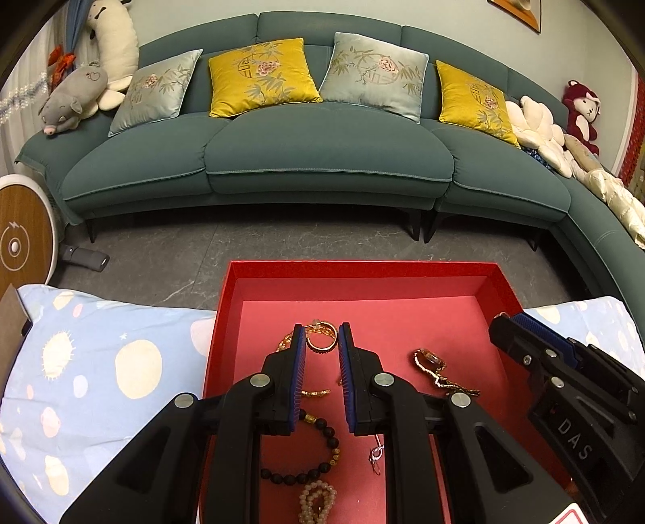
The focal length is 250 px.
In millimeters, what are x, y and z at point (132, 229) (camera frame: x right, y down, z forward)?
(-847, -181, 858)

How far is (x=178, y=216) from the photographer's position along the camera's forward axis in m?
0.922

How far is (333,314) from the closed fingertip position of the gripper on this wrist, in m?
0.077

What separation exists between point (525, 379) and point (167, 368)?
0.976 ft

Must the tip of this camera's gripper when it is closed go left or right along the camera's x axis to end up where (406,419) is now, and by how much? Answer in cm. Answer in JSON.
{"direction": "right", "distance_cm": 2.4}

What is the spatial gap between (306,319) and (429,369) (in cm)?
10.7

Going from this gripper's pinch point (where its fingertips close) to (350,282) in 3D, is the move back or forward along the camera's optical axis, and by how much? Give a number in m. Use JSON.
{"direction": "forward", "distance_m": 0.070}

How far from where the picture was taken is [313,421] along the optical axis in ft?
0.478

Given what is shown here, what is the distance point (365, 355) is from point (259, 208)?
0.958 metres

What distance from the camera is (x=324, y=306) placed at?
21.2 cm

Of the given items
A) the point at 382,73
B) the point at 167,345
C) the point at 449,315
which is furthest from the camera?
the point at 382,73

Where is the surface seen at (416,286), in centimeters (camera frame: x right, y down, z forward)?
(8.2, 1.4, 21.1)

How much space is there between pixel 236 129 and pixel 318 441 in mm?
740

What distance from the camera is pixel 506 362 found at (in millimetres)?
173

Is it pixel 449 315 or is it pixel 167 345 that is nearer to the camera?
pixel 167 345

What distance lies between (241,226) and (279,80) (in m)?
0.580

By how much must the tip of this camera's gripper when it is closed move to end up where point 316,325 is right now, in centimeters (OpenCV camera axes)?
(-0.5, 0.8, 6.4)

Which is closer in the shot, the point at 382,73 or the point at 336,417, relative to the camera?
the point at 336,417

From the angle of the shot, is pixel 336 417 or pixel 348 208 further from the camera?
pixel 348 208

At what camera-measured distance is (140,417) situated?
0.128 m

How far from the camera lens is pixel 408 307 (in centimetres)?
21.7

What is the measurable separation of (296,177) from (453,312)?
0.513 metres

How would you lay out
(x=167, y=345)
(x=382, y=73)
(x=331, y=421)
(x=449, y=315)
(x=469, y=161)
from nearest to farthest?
(x=331, y=421), (x=167, y=345), (x=449, y=315), (x=469, y=161), (x=382, y=73)

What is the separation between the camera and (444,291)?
0.220m

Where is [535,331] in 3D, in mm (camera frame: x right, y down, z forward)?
(130, 37, 110)

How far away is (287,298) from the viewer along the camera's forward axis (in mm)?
208

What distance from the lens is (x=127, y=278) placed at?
687 millimetres
